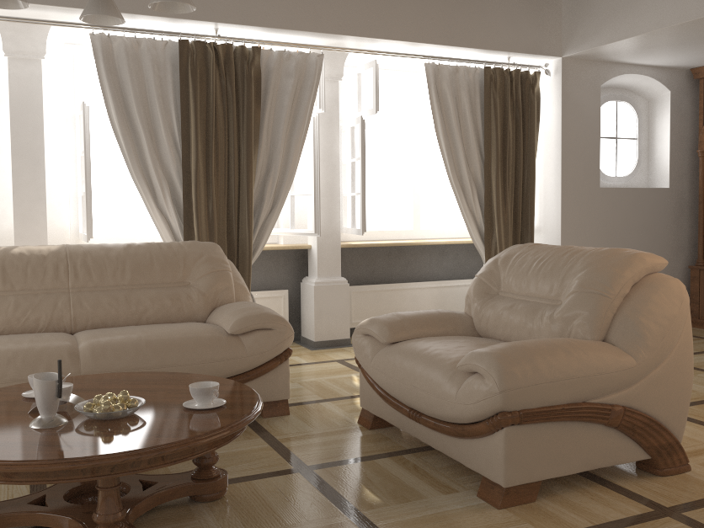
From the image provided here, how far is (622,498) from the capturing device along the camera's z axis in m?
2.75

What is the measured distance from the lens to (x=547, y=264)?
133 inches

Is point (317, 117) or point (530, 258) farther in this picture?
point (317, 117)

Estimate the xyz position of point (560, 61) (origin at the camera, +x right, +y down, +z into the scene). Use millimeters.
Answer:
(1702, -1650, 6019)

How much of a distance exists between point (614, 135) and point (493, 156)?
1455 mm

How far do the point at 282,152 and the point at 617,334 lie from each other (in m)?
2.97

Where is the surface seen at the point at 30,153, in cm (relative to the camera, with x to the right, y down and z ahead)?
(-211, -73, 496)

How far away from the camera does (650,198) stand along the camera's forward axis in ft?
21.3

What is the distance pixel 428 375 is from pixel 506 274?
2.66 feet

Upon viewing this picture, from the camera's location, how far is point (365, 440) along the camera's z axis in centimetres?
351

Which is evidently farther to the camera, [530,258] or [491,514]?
[530,258]

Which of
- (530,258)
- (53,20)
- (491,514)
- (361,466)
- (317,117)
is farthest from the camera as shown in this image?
(317,117)

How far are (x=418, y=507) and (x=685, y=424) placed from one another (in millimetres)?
1179

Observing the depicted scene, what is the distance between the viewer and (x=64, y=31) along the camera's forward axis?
5101mm

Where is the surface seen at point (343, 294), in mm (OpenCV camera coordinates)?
(-68, 237, 5874)

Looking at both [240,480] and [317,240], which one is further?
[317,240]

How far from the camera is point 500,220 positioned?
588cm

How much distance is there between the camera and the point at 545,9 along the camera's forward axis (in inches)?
232

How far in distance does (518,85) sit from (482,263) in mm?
1697

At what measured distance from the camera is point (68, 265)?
13.4ft

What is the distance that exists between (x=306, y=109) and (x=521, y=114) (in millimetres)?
1840

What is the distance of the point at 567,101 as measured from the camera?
19.8 ft

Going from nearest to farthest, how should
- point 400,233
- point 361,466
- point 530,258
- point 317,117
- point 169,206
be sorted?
1. point 361,466
2. point 530,258
3. point 169,206
4. point 317,117
5. point 400,233
